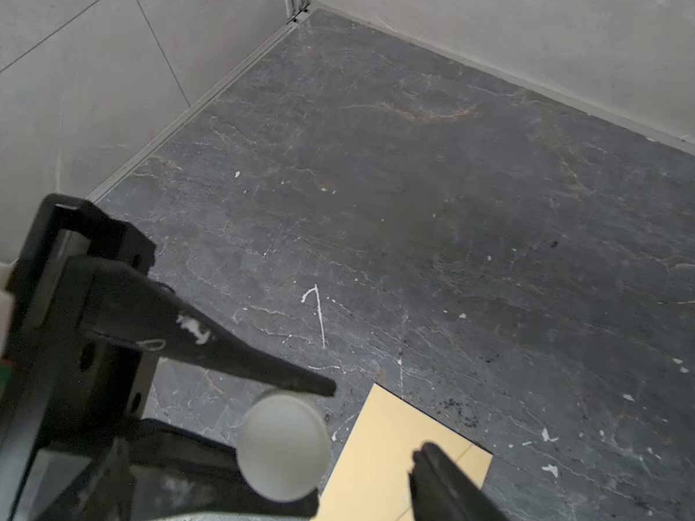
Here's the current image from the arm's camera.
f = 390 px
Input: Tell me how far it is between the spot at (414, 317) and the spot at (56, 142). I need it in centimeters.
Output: Roughly 56.1 cm
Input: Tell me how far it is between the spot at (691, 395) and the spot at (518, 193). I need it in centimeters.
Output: Roughly 21.8 cm
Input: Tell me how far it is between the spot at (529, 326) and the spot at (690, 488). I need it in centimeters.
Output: Roughly 14.4 cm
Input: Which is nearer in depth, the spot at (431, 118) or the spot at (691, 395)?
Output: The spot at (691, 395)
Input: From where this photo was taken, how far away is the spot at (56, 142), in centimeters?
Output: Roughly 51.8 cm
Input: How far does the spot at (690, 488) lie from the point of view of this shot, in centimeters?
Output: Roughly 36.6 cm
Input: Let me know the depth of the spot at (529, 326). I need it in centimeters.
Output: Roughly 42.4 cm
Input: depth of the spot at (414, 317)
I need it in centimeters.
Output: Roughly 43.2 cm
